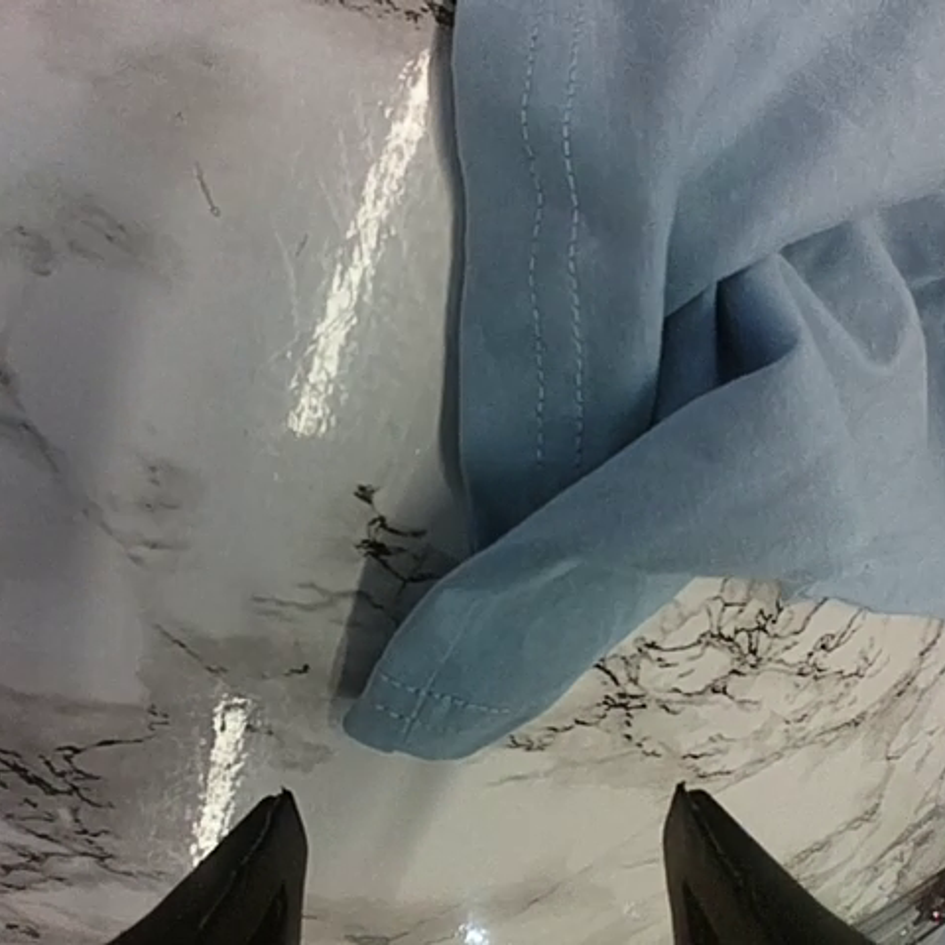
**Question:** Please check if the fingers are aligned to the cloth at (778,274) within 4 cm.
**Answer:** no

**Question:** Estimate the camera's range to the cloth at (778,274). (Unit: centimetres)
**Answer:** Estimated at 10.3 cm.

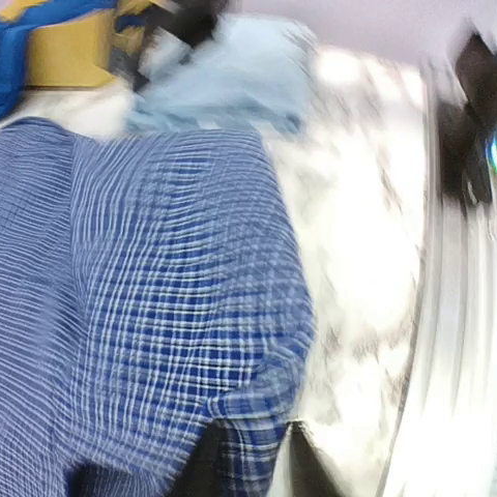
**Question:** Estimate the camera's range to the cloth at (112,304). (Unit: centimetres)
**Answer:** Estimated at 25.4 cm.

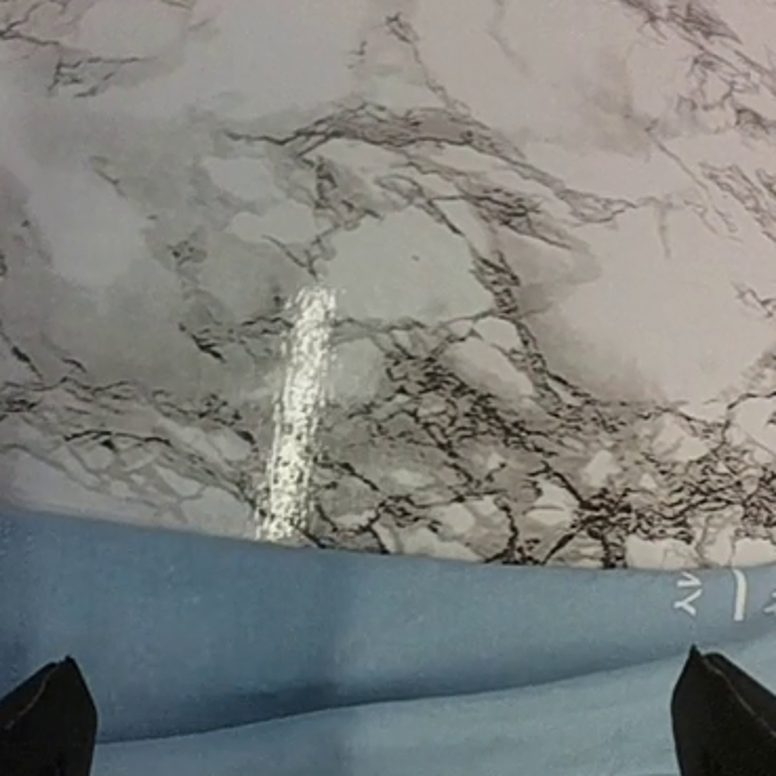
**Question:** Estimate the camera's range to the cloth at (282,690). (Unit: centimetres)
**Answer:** Estimated at 18.1 cm.

